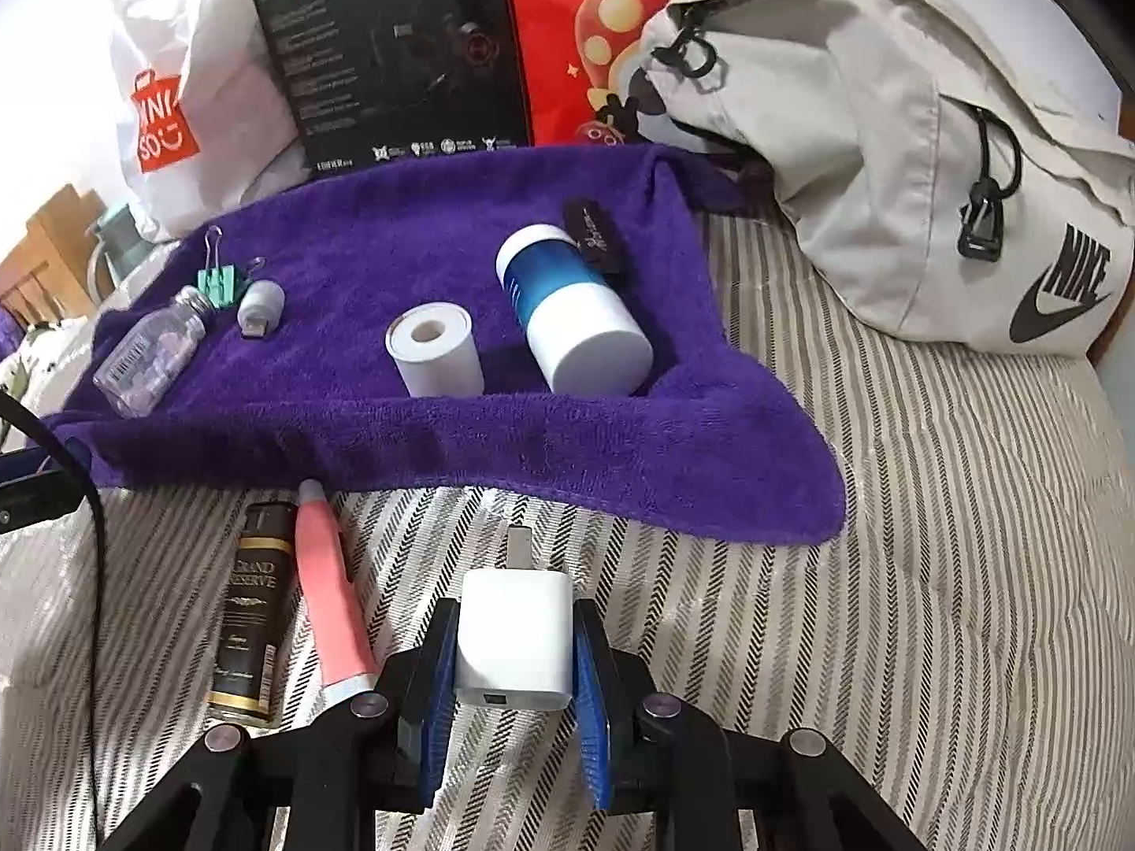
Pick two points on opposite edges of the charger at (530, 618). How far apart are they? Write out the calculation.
Actual size ≈ 2.4 cm
Edge pixels: (460, 615), (572, 620)
Apparent size = √((572 − 460)² + (620 − 615)²) = 112 px
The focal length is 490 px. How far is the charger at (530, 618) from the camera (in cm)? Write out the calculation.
Distance = focal length × actual size / apparent size = 490 × 2.4 / 112 = 10.5 cm
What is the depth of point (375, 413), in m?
0.14
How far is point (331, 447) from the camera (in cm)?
14.7
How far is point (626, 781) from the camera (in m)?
0.06
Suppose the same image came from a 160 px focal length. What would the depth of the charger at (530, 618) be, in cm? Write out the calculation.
Distance = focal length × actual size / apparent size = 160 × 2.4 / 112 = 3.4 cm
